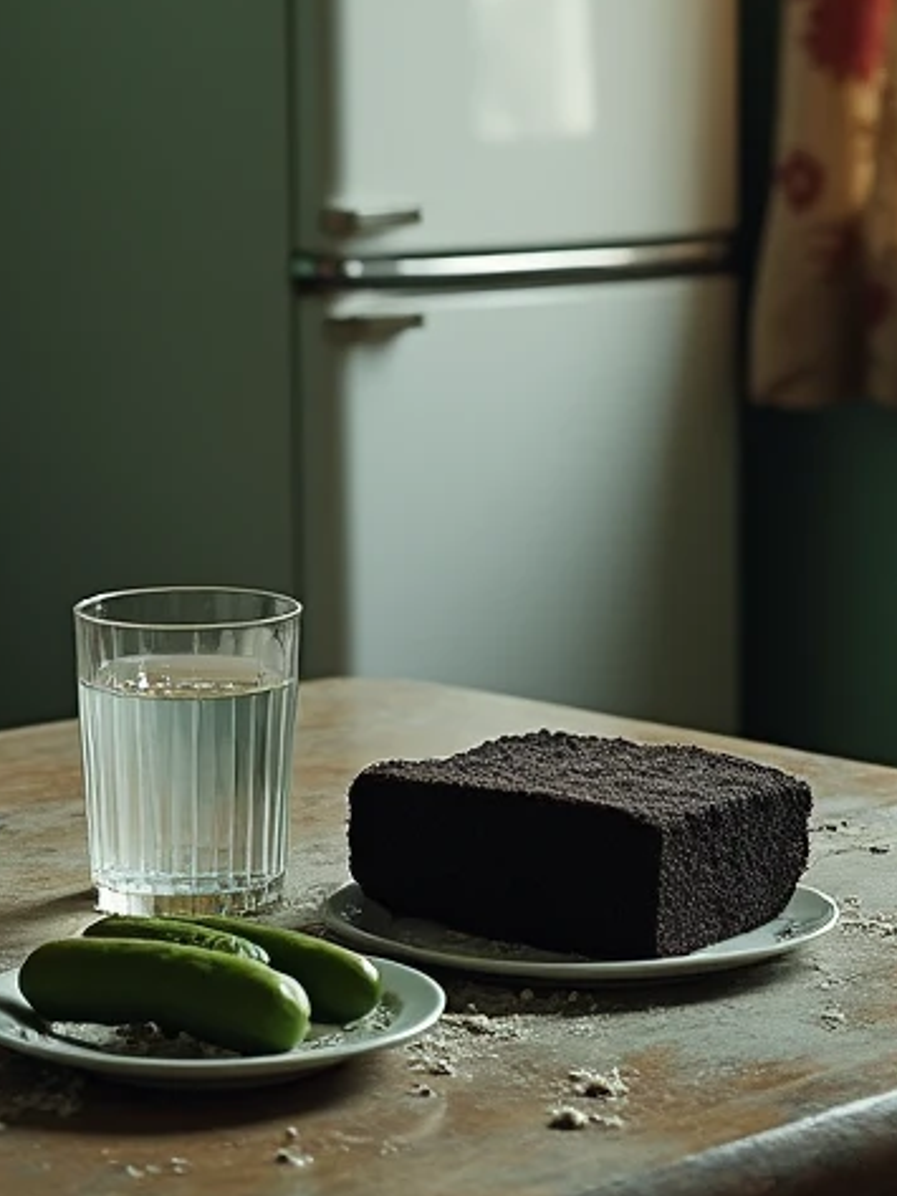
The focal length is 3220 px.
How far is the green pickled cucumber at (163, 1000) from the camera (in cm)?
119.5
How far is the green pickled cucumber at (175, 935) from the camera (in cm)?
124.7
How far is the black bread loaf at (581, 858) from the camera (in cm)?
134.2
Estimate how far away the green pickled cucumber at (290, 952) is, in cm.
122.7
